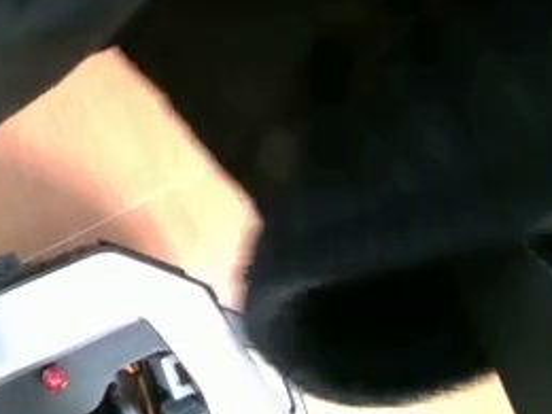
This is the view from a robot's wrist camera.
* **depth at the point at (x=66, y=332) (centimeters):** 80.5
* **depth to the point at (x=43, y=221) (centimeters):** 103.4
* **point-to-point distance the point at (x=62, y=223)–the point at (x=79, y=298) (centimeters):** 27.2
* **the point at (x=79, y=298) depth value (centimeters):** 81.0
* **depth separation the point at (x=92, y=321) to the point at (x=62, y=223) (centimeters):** 23.0
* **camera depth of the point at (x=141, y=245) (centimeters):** 111.4
